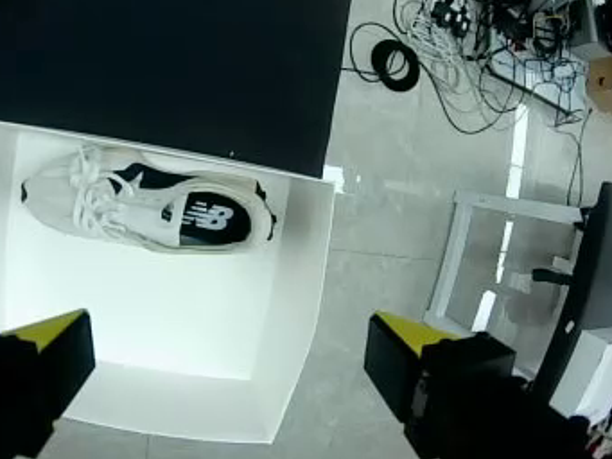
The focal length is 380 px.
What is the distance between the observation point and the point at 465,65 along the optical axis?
1.400 metres

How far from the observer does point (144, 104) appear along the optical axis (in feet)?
1.348

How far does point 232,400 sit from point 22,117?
0.463 m

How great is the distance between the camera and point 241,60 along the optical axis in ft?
1.428

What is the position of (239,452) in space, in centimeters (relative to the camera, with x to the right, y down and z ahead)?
(-23.5, 98.9, 144.1)

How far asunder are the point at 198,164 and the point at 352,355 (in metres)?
1.243

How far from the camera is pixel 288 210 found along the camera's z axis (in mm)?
477

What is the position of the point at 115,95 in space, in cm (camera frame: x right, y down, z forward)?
(-22.8, -16.2, 39.8)

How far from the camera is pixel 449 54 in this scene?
53.89 inches

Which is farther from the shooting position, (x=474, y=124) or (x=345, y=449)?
(x=345, y=449)

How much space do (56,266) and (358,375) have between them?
4.438 ft

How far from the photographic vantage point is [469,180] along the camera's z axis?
1500 millimetres

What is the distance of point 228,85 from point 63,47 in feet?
0.737

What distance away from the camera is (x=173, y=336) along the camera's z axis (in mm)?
471

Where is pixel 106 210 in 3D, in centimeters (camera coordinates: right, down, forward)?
(-20.0, -1.6, 34.6)

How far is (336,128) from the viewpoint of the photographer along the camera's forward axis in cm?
128.8

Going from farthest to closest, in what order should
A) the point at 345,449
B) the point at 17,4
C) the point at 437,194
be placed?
the point at 345,449
the point at 437,194
the point at 17,4

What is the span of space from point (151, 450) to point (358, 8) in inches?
77.49

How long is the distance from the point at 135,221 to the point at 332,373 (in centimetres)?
130.5

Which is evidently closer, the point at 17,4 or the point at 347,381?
the point at 17,4

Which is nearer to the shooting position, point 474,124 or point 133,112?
point 133,112

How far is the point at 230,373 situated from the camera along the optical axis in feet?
1.662

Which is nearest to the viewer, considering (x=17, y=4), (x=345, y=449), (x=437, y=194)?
(x=17, y=4)
